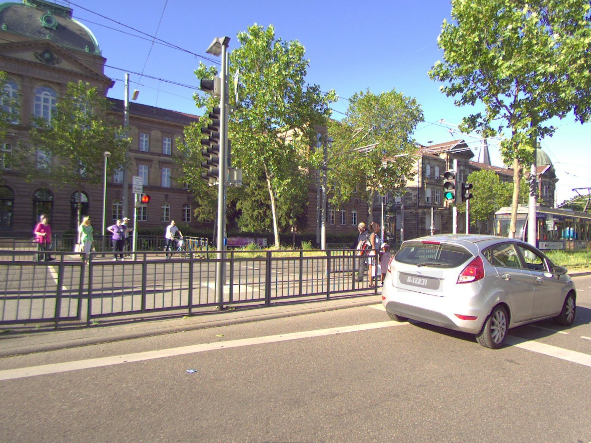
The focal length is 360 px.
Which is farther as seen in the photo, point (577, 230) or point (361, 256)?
point (577, 230)

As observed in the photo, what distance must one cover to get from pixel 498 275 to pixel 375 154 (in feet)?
129

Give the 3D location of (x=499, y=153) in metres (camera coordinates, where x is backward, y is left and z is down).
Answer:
(-14.41, -8.02, -2.56)

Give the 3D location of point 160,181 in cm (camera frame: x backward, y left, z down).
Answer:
(-5472, 2035, -578)

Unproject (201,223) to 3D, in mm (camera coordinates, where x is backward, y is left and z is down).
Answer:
(-54430, 14136, 280)

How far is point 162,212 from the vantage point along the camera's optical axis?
51.5m

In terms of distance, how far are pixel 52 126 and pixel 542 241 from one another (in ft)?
99.6

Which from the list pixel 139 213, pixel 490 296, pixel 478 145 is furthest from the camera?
pixel 139 213

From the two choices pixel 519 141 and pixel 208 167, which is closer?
pixel 208 167

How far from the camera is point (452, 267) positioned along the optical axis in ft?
15.1

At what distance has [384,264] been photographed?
516 centimetres

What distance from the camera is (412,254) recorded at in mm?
4958

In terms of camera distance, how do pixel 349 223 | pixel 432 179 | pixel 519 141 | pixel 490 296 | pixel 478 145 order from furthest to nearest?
pixel 432 179, pixel 349 223, pixel 478 145, pixel 519 141, pixel 490 296

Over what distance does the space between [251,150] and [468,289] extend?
53.5ft

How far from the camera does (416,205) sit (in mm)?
65045

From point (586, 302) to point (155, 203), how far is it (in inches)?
1961

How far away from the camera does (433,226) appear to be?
2666 inches

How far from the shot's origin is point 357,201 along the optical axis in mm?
54025

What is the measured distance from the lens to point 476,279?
4602 millimetres

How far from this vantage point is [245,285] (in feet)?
28.8

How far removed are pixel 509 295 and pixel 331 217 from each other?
47.0 meters

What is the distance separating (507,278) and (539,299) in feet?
3.30

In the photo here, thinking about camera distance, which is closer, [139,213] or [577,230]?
[577,230]
